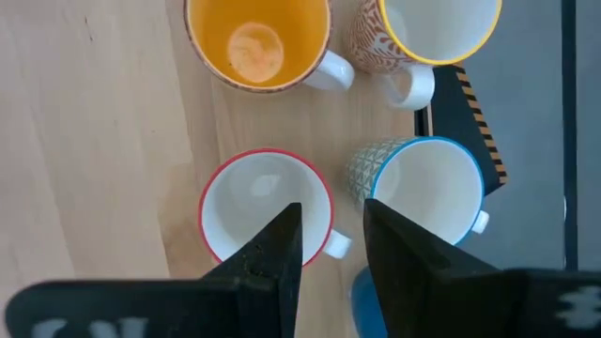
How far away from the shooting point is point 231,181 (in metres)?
0.19

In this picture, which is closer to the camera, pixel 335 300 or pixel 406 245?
pixel 406 245

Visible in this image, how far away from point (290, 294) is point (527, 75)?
65.26 inches

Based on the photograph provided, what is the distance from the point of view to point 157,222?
32.1cm

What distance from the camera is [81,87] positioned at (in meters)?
0.29

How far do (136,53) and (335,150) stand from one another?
218mm

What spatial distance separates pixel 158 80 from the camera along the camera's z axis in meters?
0.30

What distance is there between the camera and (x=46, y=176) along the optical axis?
0.975ft

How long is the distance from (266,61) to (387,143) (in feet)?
0.43

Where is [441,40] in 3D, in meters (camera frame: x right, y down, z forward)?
(0.099, -0.090, 0.211)

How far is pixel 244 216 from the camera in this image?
194mm

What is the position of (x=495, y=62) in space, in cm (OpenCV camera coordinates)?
(83.7, -45.8, 128.7)

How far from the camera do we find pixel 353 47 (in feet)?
0.85

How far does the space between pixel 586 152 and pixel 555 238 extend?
428 mm

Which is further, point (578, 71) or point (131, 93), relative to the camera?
point (578, 71)

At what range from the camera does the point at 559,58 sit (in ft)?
4.38

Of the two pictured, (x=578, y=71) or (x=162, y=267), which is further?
(x=578, y=71)
